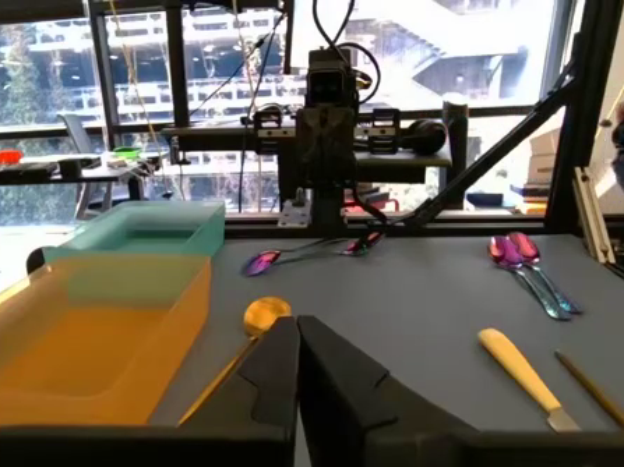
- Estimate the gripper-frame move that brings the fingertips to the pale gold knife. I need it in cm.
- 21 cm to the right; 16 cm down; 26 cm forward.
